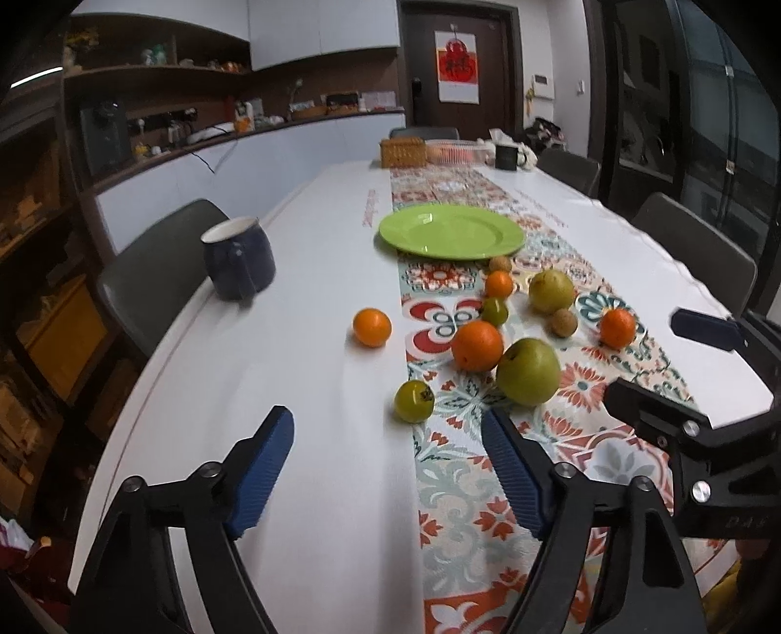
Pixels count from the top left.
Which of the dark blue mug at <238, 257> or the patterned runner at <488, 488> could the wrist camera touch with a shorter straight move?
the patterned runner

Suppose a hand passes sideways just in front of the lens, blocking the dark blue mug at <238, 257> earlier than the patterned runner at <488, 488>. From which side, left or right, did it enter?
left

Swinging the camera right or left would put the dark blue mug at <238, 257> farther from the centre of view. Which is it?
right

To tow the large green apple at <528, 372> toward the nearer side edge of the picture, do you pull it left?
no

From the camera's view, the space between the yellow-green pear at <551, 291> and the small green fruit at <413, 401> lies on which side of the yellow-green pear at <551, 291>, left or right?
left

